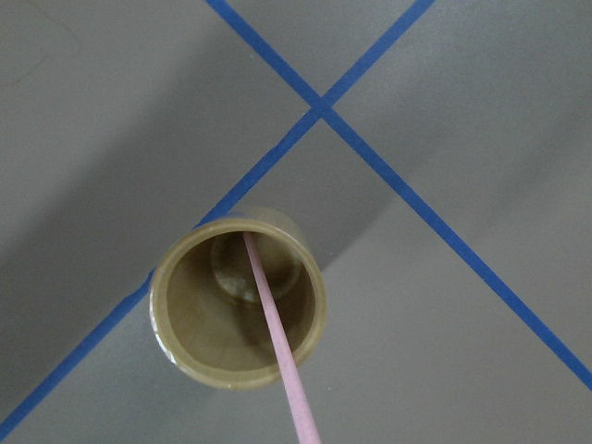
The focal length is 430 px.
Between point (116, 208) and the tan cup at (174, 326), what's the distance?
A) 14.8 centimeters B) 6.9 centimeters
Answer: A) 14.8 centimeters
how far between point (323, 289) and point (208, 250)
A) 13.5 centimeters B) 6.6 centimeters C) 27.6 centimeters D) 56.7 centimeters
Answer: A) 13.5 centimeters
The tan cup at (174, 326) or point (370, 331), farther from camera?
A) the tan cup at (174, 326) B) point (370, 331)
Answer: B) point (370, 331)
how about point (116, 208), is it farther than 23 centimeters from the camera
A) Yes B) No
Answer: A) Yes
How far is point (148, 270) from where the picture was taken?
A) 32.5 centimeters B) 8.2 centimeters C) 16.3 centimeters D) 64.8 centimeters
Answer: A) 32.5 centimeters
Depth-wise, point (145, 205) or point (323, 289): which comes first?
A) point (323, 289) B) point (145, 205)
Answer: A) point (323, 289)
